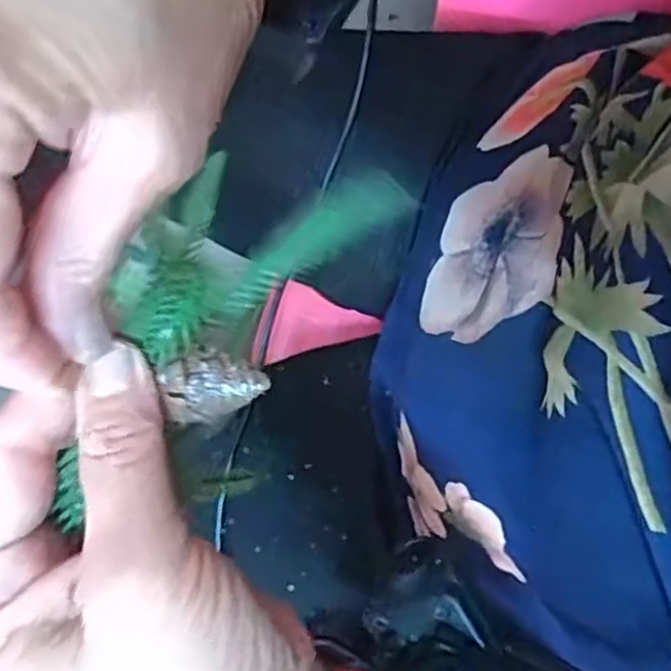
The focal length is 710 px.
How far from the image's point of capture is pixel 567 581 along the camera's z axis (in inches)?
10.74

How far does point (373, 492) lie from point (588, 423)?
0.181 metres

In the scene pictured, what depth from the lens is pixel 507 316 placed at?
0.282 metres

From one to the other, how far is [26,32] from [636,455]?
20.5 cm

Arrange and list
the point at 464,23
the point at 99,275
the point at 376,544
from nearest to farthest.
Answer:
the point at 99,275
the point at 376,544
the point at 464,23

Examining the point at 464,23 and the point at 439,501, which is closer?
the point at 439,501

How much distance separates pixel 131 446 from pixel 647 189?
181 mm

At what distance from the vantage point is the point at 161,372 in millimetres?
198

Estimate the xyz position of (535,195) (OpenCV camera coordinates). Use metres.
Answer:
(0.085, -0.059, 0.288)

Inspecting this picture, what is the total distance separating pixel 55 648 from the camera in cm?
17.4

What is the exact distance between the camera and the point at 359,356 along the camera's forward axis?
45.8 cm

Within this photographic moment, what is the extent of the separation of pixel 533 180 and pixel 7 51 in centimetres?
21.8

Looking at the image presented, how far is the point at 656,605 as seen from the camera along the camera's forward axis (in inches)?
9.39

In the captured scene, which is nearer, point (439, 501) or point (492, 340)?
point (492, 340)

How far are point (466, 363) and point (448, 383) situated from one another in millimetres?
14

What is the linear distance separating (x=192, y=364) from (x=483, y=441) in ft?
0.459

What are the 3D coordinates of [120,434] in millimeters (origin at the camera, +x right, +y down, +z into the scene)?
(-51, 23, 185)

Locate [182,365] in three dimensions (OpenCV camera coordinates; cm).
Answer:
(-4.1, 0.7, 20.2)

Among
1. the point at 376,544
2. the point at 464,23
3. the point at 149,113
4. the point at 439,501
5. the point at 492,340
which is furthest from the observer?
the point at 464,23

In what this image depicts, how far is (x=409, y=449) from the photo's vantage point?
1.125ft

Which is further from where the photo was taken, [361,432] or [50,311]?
[361,432]

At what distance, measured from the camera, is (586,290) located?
0.250 m

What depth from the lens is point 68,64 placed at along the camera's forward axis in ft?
0.427
